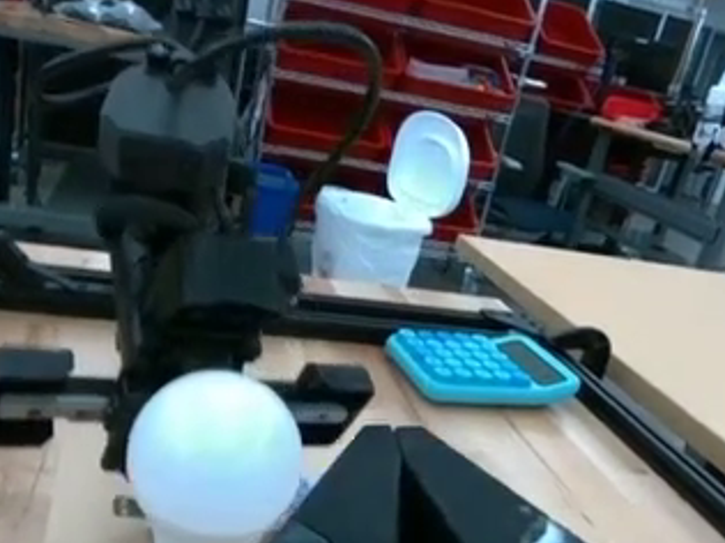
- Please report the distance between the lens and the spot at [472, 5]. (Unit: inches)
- 138.8 in
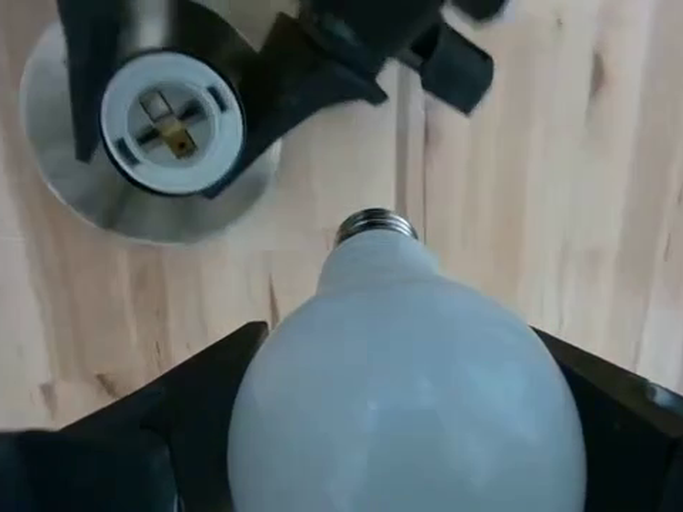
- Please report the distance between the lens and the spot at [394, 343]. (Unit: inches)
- 2.7 in
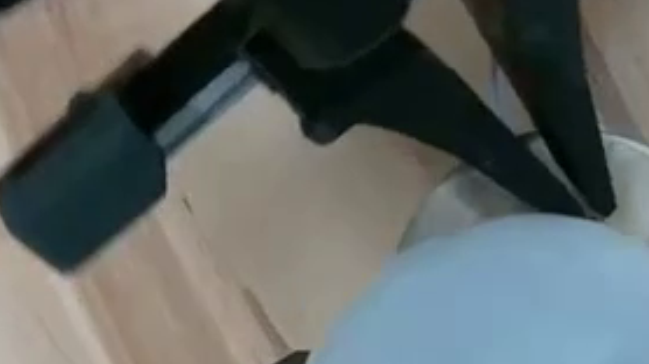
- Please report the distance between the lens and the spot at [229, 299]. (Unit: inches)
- 9.5 in
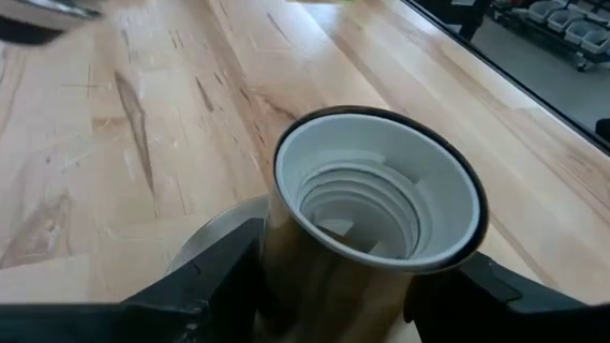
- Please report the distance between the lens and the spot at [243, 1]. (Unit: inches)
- 10.6 in
